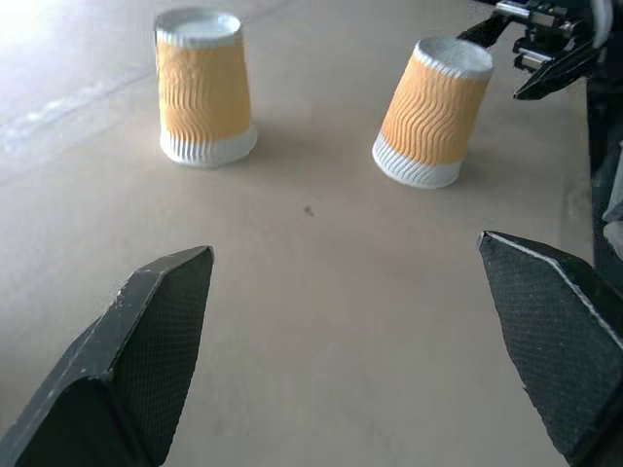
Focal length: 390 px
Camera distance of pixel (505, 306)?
About 88 mm.
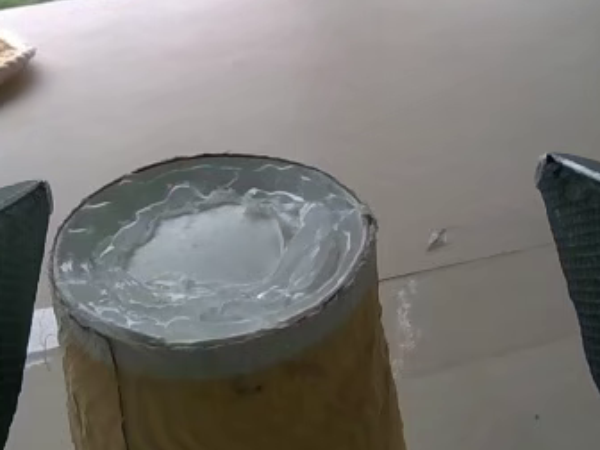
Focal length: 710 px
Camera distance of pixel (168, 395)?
About 85 mm.
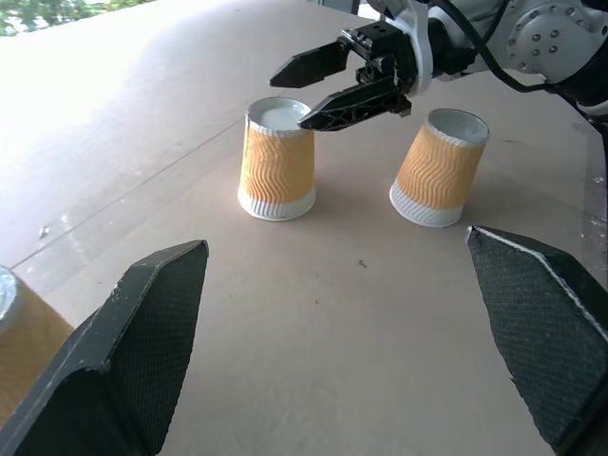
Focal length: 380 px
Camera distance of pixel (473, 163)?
About 293 mm.
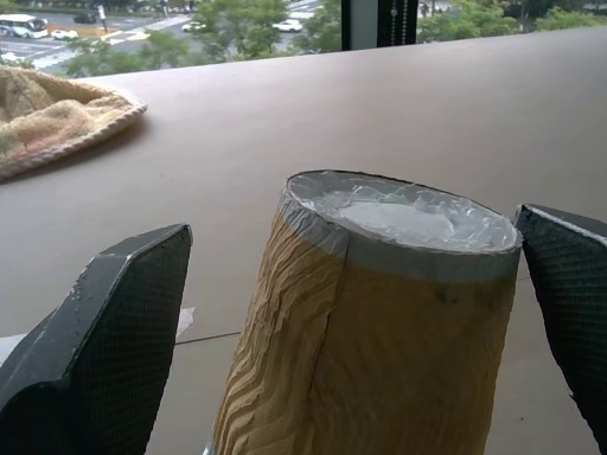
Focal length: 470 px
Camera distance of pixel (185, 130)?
About 359 mm.
